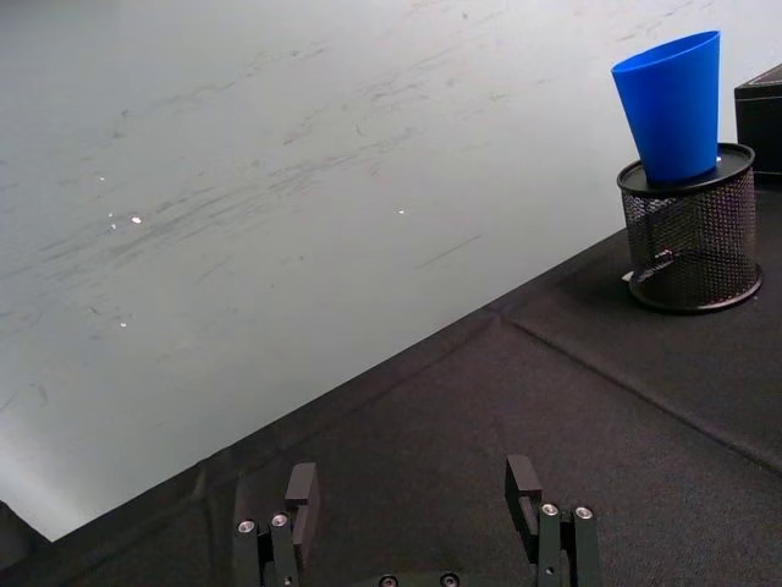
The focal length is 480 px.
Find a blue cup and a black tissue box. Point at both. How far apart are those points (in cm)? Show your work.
Blue cup: at (666, 84), depth ~ 29.8 cm
Black tissue box: at (759, 97), depth ~ 45.7 cm
Offset across the image ~ 18.8 cm
Depth offset = 45.7 - 29.8 = 15.9 cm
Distance = sqrt(offset across the image**2 + depth offset**2) = sqrt(18.8**2 + 15.9**2) = 24.6 cm
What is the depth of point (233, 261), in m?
0.655
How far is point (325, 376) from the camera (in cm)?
75.0
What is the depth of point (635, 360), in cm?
33.1
